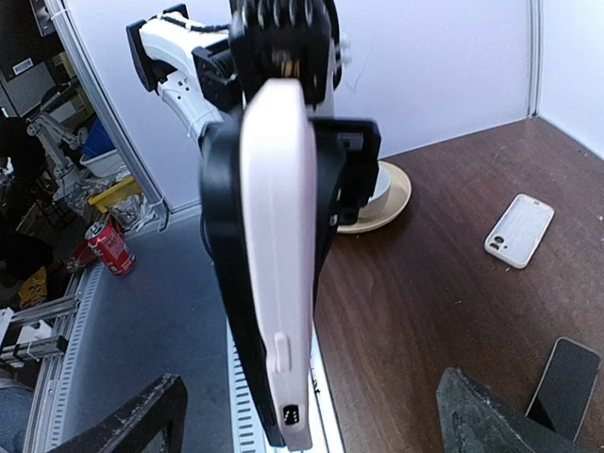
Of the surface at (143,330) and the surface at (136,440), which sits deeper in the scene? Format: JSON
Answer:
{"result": "surface at (143,330)"}
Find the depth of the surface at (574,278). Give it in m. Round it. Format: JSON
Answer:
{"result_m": 0.34}
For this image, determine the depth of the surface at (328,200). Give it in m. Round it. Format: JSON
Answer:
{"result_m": 0.14}
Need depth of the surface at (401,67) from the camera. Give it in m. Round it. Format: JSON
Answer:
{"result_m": 0.61}
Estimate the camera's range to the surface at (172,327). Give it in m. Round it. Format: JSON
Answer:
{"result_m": 0.47}
